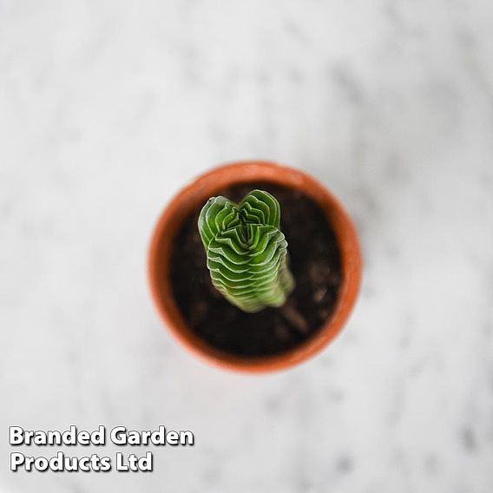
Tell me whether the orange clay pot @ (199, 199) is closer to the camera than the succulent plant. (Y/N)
N
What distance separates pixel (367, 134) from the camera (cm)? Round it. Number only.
34
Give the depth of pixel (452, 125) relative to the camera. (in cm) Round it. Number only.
34
